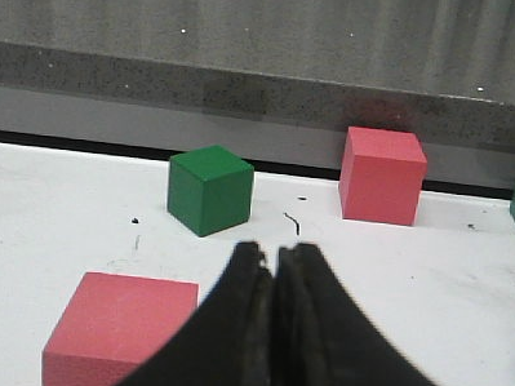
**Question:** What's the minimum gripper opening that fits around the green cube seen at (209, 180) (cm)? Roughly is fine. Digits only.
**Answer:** 6

